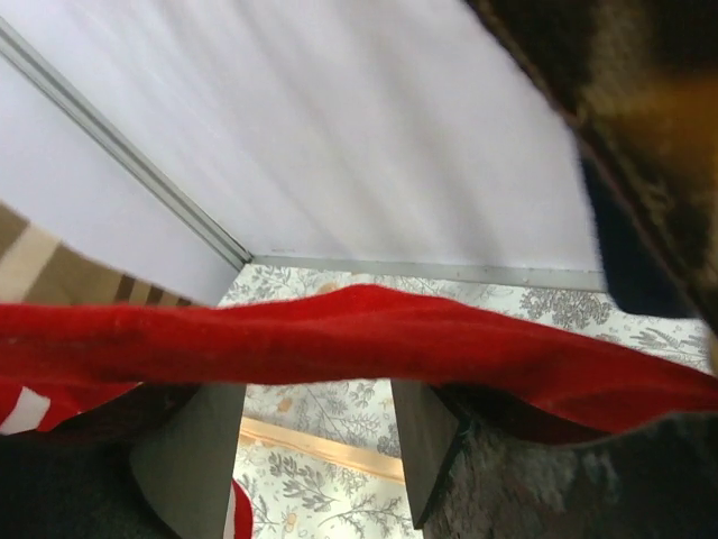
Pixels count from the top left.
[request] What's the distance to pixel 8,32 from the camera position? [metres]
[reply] 0.586 metres.
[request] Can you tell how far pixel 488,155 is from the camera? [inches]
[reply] 16.4 inches.
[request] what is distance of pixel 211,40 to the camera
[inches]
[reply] 17.5 inches.
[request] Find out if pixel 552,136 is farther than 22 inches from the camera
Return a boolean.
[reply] False
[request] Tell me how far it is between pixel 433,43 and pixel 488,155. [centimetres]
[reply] 10.9 centimetres.
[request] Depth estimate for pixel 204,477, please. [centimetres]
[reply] 9.1 centimetres.
